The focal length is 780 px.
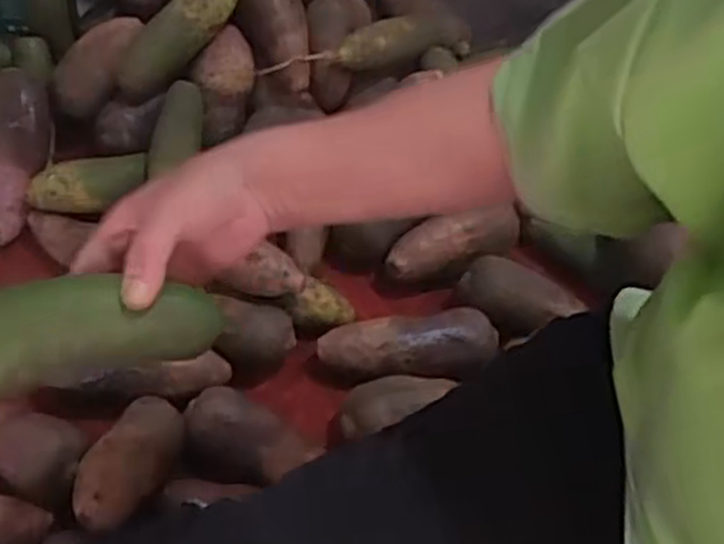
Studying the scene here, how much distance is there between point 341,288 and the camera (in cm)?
85.7

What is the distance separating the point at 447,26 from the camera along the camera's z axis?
102.9 centimetres

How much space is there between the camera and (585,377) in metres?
0.51

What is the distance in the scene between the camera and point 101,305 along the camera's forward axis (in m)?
0.39

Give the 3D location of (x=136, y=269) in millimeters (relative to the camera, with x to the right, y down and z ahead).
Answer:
(-118, -1, 390)

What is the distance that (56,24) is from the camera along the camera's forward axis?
938 mm

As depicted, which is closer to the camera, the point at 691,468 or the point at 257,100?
the point at 691,468

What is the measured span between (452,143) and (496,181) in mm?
35

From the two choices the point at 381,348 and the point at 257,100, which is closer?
the point at 381,348

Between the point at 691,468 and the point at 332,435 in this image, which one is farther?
the point at 332,435

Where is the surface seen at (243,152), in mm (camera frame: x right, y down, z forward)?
(-69, -68, 435)

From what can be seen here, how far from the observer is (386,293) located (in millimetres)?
866

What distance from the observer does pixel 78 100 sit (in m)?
0.89

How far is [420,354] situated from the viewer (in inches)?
31.51

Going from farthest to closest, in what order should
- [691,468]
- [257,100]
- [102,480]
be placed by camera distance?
1. [257,100]
2. [102,480]
3. [691,468]

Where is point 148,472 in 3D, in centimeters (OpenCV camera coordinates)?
(-18.6, 17.3, 64.9)

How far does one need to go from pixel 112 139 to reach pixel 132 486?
0.42 m

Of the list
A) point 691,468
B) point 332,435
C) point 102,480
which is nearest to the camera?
point 691,468

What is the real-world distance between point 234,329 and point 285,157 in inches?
13.75

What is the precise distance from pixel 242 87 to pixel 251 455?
443 mm

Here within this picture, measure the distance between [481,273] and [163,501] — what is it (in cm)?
40.1

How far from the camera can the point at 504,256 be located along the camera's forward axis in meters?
0.88

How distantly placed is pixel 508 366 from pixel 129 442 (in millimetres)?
335
